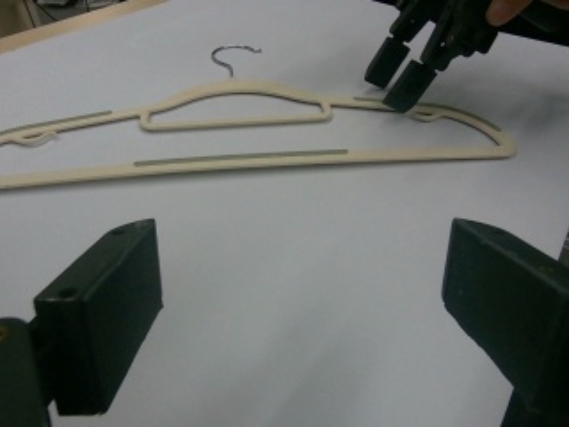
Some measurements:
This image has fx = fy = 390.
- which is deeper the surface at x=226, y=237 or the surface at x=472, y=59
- Probably the surface at x=472, y=59.
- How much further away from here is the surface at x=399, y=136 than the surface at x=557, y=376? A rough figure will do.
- by 244 millimetres
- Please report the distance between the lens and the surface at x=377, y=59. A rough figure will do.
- Estimated at 340 millimetres.
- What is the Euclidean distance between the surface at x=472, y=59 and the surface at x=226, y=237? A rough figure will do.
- It's about 358 millimetres.
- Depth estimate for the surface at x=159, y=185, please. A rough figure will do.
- It's roughly 256 millimetres from the lens.
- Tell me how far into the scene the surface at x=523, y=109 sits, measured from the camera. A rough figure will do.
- I'd estimate 357 millimetres.
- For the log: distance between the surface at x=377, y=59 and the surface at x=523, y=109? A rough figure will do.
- Estimated: 143 millimetres.
